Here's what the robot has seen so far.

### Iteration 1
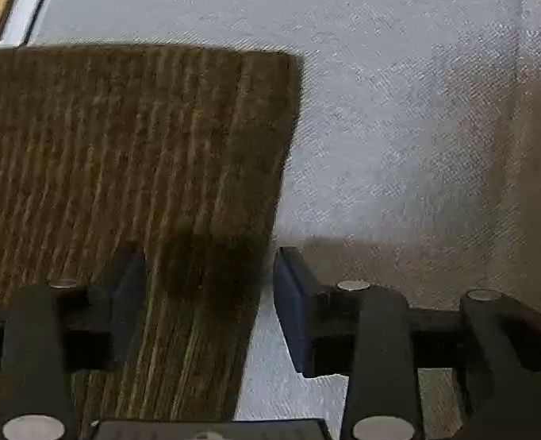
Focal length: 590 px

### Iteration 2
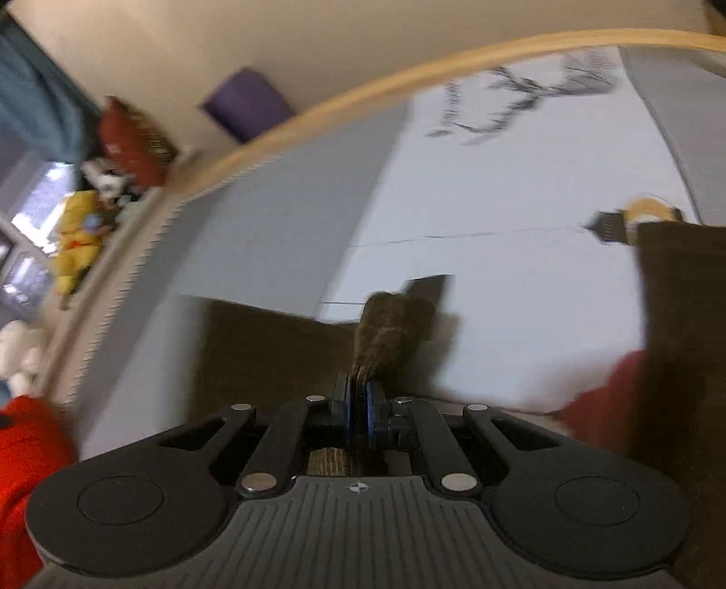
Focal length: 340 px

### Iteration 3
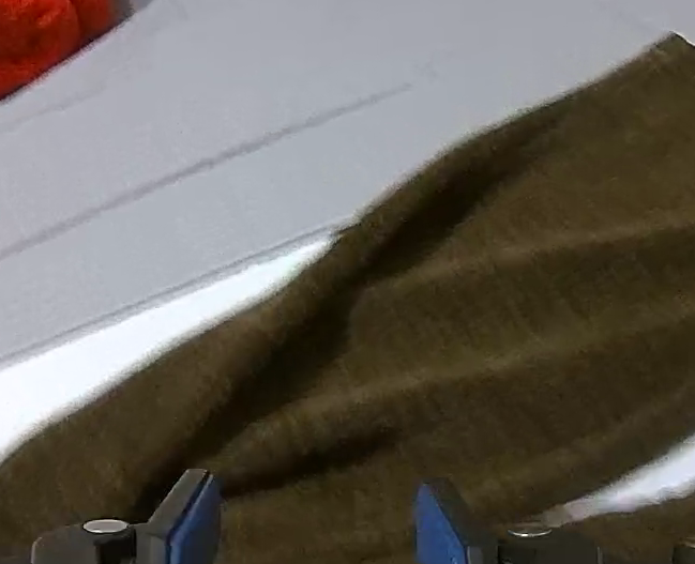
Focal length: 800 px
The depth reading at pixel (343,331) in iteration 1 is 96 millimetres.
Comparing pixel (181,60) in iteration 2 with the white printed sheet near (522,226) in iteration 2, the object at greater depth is pixel (181,60) in iteration 2.
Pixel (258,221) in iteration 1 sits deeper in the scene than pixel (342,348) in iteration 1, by 84 millimetres.
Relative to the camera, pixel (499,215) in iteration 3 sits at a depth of 412 millimetres.
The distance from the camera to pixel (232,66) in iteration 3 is 665 millimetres.
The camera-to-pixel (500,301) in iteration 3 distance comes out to 361 millimetres.
